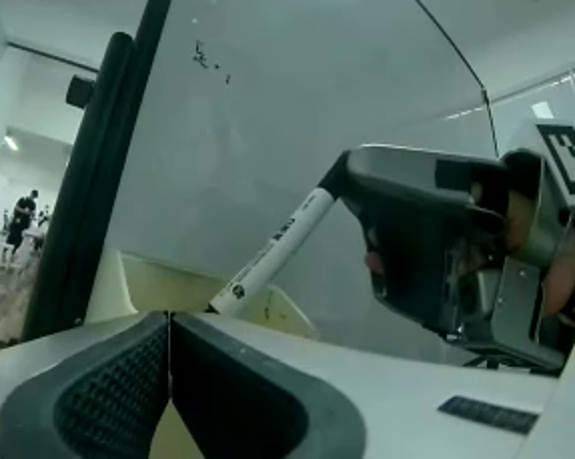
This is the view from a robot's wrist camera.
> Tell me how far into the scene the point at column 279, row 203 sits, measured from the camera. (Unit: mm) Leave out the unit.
313
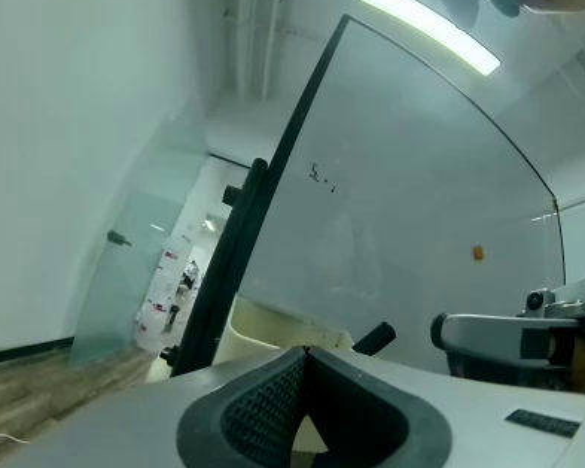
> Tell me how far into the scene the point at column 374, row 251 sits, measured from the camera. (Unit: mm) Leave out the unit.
321
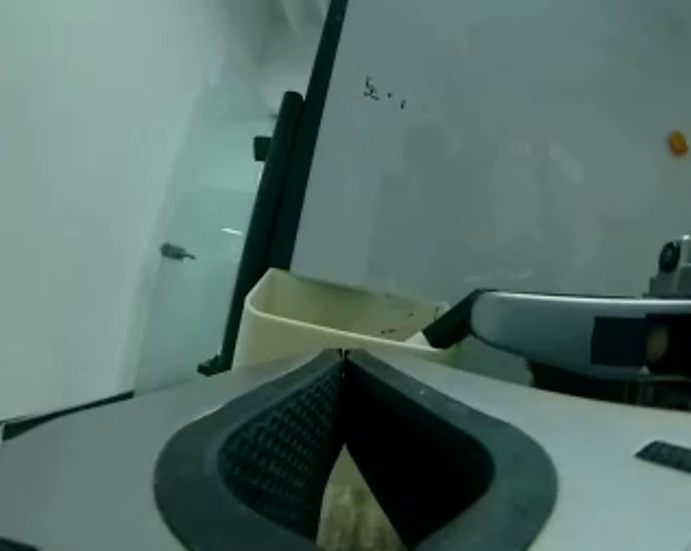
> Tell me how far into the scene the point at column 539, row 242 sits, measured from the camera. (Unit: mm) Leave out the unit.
282
